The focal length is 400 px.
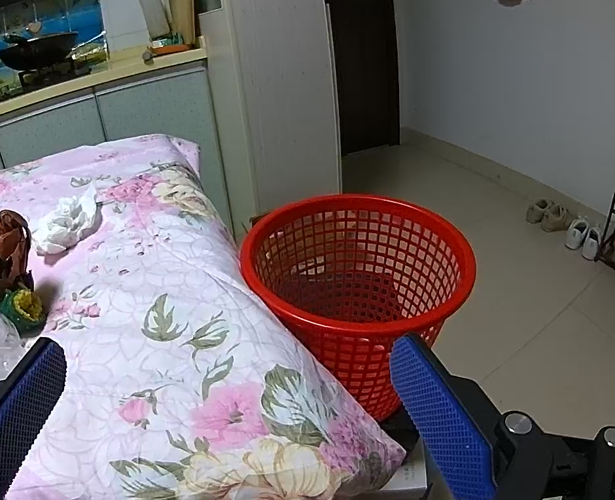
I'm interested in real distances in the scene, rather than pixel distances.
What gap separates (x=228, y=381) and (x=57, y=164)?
529 mm

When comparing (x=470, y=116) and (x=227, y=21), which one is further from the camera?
(x=470, y=116)

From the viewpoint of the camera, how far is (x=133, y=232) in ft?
1.142

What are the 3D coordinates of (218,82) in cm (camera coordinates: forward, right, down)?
(116.4, -26.4, -52.7)

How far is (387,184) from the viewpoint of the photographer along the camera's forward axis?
1999 millimetres

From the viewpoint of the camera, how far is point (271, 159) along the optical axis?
1.189 m

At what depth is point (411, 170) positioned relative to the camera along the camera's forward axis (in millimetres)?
2134

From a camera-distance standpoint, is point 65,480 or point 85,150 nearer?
point 65,480

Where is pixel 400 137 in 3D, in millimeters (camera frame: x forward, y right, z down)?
(2538, 628, -724)

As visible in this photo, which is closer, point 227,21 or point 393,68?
point 227,21

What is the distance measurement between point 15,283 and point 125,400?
0.139m

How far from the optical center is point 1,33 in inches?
45.00

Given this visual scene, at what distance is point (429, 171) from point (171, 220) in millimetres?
1966

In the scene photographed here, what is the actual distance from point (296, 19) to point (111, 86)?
0.606 m

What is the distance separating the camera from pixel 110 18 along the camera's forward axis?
1.372m

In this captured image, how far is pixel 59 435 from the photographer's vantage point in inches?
6.65

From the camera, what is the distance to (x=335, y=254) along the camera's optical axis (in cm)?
44.8
